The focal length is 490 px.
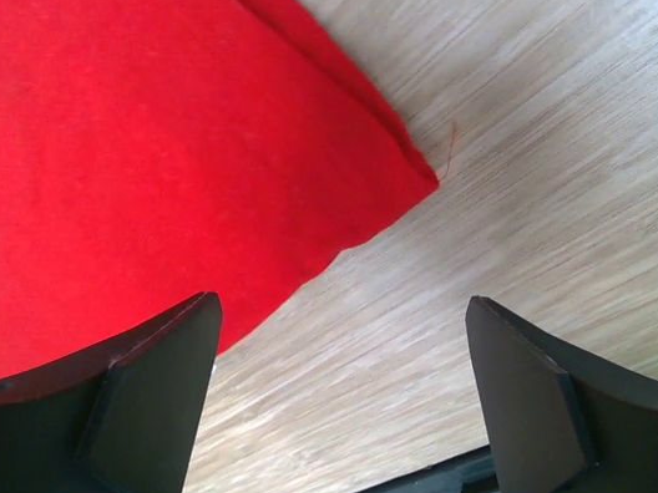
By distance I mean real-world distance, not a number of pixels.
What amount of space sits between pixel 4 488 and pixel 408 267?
136 mm

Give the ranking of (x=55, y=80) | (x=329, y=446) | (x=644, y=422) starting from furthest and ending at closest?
(x=329, y=446) > (x=55, y=80) > (x=644, y=422)

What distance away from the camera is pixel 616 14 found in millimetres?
125

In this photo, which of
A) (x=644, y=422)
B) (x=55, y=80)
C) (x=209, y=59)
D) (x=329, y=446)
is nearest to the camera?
(x=644, y=422)

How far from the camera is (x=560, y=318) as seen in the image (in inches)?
6.53

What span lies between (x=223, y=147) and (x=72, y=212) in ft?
0.281

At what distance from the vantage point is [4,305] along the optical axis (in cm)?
26.2

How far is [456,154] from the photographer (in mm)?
154

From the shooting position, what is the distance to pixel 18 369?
28.3 cm

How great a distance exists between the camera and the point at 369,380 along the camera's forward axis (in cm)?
20.6

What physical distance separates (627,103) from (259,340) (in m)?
0.163

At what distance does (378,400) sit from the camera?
209mm

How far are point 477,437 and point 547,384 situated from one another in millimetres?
125

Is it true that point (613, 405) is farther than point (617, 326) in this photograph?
No

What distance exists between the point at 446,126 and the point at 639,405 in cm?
10.5

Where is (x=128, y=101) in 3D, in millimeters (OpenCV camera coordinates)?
(-74, -54, 184)

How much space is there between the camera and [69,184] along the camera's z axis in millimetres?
211

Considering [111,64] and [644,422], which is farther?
[111,64]

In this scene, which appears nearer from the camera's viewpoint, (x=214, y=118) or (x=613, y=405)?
(x=613, y=405)

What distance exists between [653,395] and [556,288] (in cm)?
9.3

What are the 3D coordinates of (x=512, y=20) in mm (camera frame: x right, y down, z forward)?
(51, -63, 134)

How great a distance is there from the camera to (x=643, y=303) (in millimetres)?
154

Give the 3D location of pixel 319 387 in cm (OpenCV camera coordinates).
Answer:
(-0.4, 6.3, 21.7)
